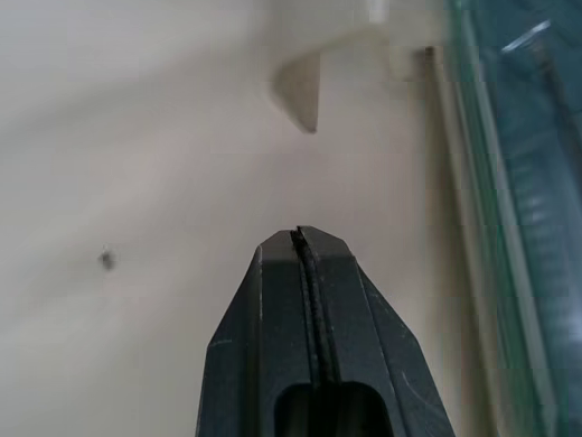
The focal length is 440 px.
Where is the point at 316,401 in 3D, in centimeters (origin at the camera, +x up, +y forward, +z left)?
(-2.5, 6.0, -0.3)

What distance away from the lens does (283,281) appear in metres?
0.071

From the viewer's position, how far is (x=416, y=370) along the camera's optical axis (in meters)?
0.062

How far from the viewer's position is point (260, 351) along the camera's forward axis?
0.198 feet

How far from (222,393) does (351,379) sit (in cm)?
1.7

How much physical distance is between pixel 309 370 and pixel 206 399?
0.046ft

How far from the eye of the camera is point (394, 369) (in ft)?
0.200

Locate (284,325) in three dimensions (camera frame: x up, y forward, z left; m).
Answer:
(-0.015, 0.064, 0.001)

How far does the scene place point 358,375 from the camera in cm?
5.9

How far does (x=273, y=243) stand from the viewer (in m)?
0.087

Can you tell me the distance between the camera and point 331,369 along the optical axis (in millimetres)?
60

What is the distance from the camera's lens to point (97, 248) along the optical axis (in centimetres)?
12.3

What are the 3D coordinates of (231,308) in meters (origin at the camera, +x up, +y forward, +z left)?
(-0.014, 0.069, 0.009)

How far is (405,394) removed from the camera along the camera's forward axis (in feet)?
0.193
